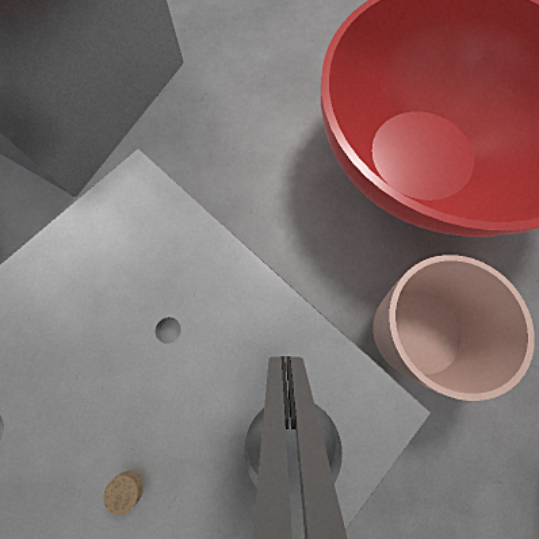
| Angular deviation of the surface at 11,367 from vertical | 90 deg |
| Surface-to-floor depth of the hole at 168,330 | 0.9 centimeters |
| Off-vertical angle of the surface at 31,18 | 0 deg |
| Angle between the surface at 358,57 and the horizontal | 64 deg |
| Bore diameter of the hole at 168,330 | 1.3 centimeters |
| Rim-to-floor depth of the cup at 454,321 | 5.5 centimeters |
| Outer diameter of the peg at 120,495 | 1.5 centimeters |
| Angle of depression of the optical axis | 76 deg |
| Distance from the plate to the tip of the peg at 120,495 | 0.8 centimeters |
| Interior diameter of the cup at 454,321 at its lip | 6.8 centimeters |
